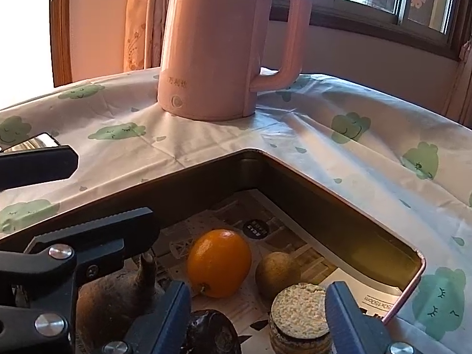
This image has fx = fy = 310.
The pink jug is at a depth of 353 mm.
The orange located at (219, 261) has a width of 34 mm.
